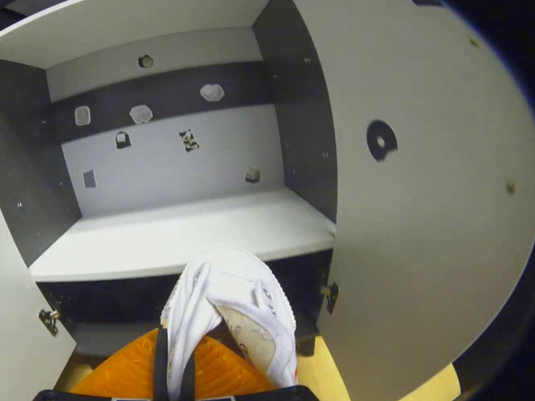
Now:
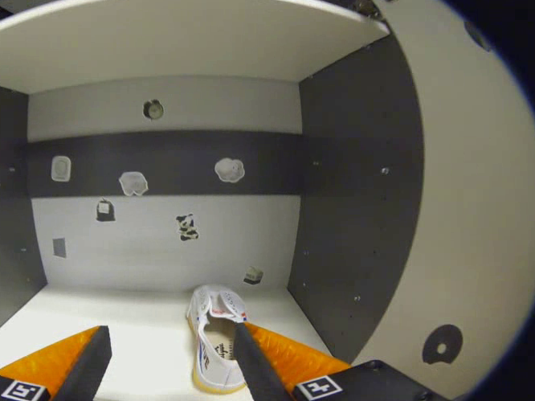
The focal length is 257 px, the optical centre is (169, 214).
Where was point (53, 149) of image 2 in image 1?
[72, 103]
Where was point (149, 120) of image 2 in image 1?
[143, 69]
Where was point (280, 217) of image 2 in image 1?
[262, 122]
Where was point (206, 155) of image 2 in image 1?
[191, 85]
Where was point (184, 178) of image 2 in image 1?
[179, 104]
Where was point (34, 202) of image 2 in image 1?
[64, 146]
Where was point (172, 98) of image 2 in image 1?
[158, 51]
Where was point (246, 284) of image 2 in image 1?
[248, 183]
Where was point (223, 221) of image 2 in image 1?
[216, 131]
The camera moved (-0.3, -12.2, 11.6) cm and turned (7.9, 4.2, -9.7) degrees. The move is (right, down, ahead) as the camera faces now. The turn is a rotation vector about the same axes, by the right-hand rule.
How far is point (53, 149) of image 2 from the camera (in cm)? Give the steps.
Same point in image 1: (72, 103)
Lens distortion: too large to triangulate
Depth ≈ 43.7 cm
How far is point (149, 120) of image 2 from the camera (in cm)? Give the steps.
Same point in image 1: (143, 69)
Lens distortion: too large to triangulate
Depth ≈ 41.4 cm
